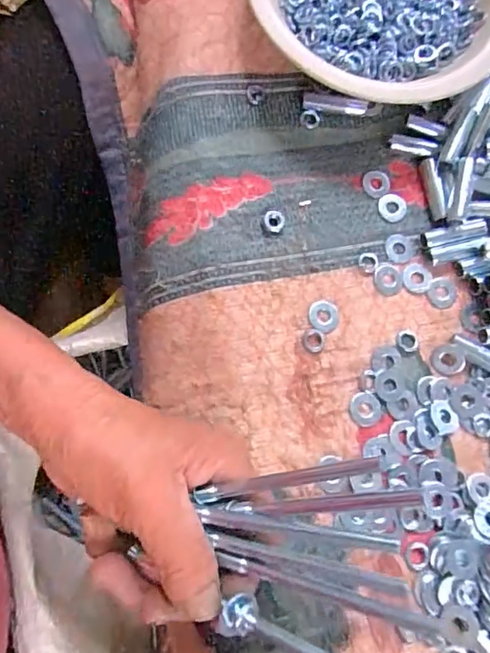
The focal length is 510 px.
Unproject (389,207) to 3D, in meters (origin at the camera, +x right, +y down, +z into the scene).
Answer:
(0.094, -0.078, 0.323)

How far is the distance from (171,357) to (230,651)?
6.03 inches

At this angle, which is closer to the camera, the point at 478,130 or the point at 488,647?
the point at 488,647

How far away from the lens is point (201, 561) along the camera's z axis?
22.0 centimetres

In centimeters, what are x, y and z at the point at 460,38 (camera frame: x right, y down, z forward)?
(13.6, -18.2, 30.2)

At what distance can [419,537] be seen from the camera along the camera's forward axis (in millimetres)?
289

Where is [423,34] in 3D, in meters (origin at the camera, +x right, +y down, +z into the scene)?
(0.112, -0.184, 0.301)

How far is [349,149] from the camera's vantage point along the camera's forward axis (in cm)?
32.5

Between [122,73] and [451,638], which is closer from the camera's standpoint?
[451,638]

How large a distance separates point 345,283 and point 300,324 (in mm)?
39

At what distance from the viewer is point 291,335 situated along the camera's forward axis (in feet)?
0.992

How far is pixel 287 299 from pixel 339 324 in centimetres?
3.5

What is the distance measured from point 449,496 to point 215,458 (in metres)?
0.144

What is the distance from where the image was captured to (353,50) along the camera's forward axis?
29.9 centimetres

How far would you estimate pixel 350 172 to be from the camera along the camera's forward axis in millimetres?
324

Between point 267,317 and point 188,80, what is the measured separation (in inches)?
6.29

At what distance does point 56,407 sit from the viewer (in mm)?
229

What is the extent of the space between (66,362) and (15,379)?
23 millimetres

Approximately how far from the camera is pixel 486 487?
0.297 metres

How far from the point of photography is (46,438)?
0.235 metres

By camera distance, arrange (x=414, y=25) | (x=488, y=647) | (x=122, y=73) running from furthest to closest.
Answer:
(x=122, y=73), (x=414, y=25), (x=488, y=647)

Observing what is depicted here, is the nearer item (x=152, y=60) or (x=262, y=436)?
(x=262, y=436)

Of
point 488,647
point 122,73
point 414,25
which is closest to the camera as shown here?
point 488,647
